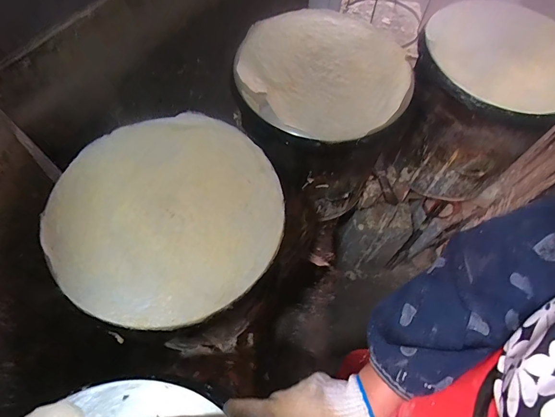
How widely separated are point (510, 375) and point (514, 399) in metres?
0.019

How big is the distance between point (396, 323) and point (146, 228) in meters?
0.389

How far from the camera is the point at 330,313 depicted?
140.5cm

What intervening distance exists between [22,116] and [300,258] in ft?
2.904

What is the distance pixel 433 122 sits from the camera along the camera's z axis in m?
0.894

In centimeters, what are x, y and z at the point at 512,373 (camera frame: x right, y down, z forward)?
(17.3, 12.1, 26.2)

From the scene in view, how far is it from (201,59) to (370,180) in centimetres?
62.8

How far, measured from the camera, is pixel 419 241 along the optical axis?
1.336 metres

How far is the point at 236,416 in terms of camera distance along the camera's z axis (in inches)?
16.88

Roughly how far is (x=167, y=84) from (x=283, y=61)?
1.237ft

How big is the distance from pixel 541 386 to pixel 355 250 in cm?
106.4

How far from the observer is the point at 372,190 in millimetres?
1123

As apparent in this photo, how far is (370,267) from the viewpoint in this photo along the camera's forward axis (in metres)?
1.490

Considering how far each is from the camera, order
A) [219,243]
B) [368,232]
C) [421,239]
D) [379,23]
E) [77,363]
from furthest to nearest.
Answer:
1. [379,23]
2. [421,239]
3. [368,232]
4. [77,363]
5. [219,243]

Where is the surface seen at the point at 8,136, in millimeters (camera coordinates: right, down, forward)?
(-503, -135, 665)

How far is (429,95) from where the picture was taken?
0.853 m

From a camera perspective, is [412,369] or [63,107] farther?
[63,107]

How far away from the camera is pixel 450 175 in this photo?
3.307 feet

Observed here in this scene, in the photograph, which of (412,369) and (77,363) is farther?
(77,363)

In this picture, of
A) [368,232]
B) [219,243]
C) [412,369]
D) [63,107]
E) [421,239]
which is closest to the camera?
[412,369]

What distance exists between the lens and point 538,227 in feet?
1.003

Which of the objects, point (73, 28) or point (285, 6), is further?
point (285, 6)

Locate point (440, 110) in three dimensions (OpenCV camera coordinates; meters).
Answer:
(0.396, -0.238, 0.861)
